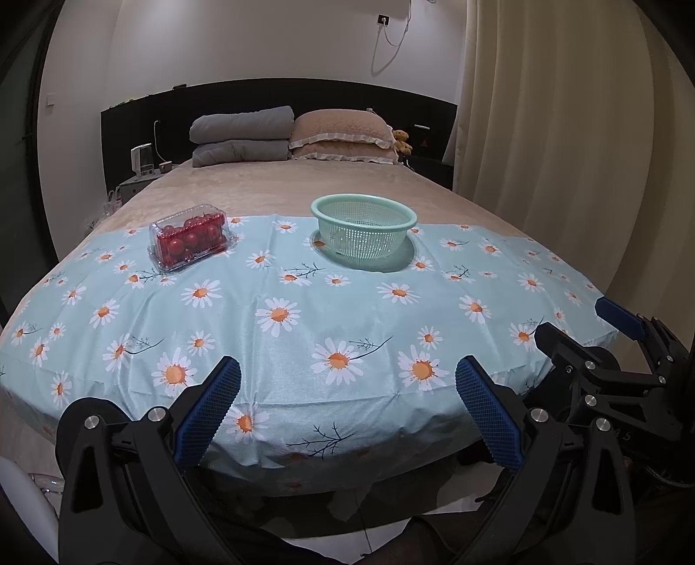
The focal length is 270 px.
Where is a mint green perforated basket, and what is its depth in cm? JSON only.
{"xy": [360, 226], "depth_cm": 42.8}
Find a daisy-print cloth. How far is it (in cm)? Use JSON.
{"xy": [348, 357], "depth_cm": 30.7}
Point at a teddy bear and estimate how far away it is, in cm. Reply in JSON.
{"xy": [402, 134], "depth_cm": 183.0}
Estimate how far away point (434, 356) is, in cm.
32.2
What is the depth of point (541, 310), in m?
0.40
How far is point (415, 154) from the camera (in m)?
1.97
